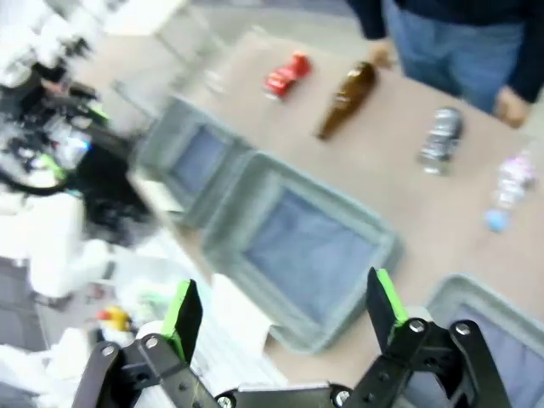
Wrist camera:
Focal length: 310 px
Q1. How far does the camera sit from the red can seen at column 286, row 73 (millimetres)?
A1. 670 mm

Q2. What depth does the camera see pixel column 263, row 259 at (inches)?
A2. 22.3 in

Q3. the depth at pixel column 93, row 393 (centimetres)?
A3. 7.4 cm

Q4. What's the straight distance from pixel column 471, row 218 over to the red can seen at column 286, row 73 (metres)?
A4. 0.498 m

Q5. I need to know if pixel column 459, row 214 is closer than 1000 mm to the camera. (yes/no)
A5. yes

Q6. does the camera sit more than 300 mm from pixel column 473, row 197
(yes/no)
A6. yes

